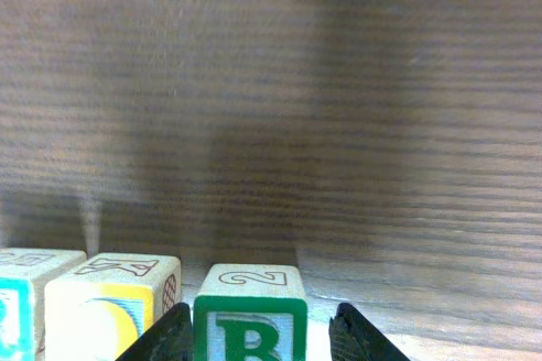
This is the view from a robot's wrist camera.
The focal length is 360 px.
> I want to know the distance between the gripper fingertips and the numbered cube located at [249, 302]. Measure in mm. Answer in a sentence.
The distance separating the numbered cube located at [249, 302] from the fingertips is 7 mm.
